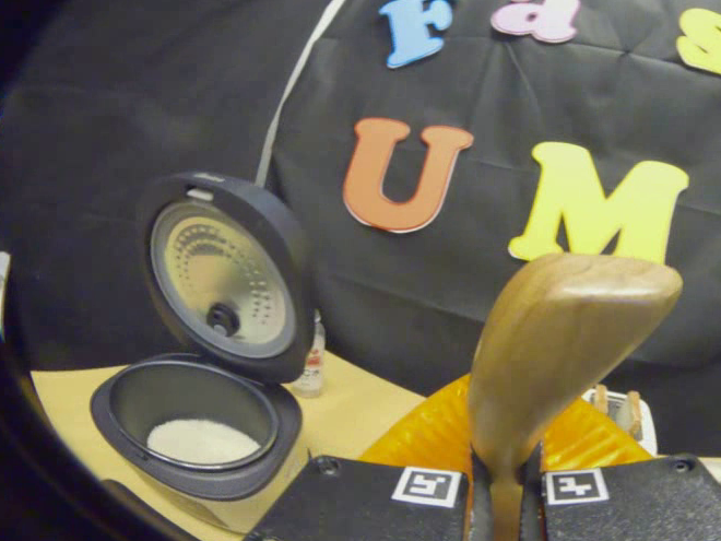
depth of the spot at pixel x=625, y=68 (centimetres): 51.3
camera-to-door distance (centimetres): No door in this image
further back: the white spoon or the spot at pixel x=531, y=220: Not in this picture
